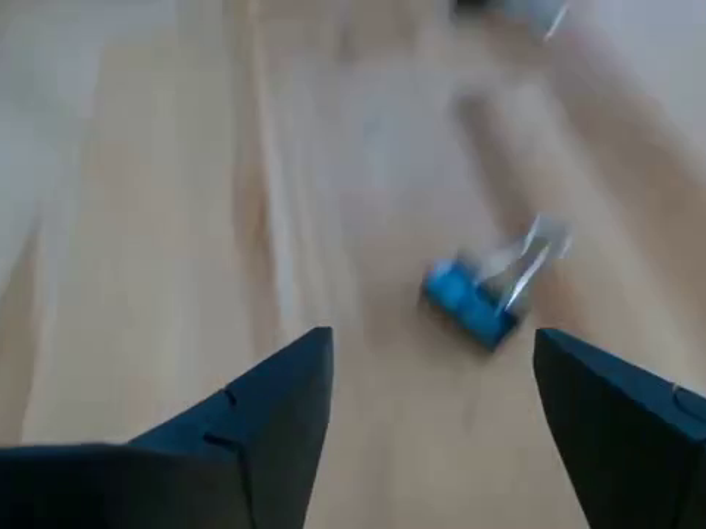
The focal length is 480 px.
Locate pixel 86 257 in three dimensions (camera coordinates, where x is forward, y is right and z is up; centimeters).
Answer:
(20.7, -11.0, 0.3)

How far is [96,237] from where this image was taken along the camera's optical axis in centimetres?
21.2

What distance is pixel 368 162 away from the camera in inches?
8.10

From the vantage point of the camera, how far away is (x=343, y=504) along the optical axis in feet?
0.465

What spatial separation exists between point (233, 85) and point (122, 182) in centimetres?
7.2

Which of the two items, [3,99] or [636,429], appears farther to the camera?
[3,99]

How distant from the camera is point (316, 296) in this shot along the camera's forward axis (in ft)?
0.584

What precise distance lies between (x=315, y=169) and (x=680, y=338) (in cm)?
15.2

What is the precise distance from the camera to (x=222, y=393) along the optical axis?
0.243 ft

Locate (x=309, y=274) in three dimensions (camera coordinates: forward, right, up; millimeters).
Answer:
(183, -16, -4)

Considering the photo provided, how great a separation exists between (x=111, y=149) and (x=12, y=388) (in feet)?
0.375

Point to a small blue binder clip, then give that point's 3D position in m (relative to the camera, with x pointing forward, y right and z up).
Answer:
(472, 300), at (0.160, 0.041, -0.012)

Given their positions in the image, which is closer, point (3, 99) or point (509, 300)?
point (509, 300)

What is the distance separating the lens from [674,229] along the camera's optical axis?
16.4 cm

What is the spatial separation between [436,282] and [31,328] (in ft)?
0.512

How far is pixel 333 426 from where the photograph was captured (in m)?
0.154

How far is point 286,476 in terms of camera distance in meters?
0.075

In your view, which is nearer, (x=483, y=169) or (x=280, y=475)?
(x=280, y=475)
